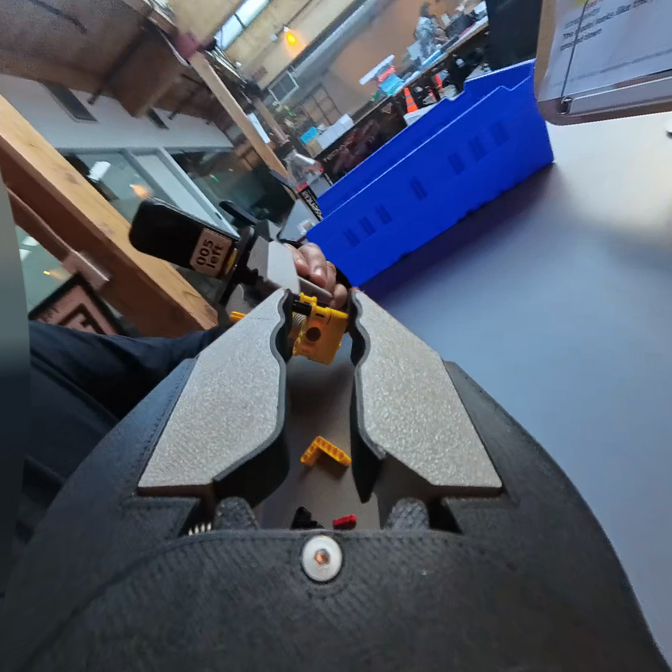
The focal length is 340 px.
nearest pick (the spot at x=474, y=42, the spot at x=404, y=213): spot at x=404, y=213
more remote of the spot at x=455, y=200 and the spot at x=625, y=521: spot at x=455, y=200
the spot at x=216, y=232 vs the spot at x=630, y=463 farther: spot at x=216, y=232
camera range to the spot at x=527, y=474 (centimeters): 7
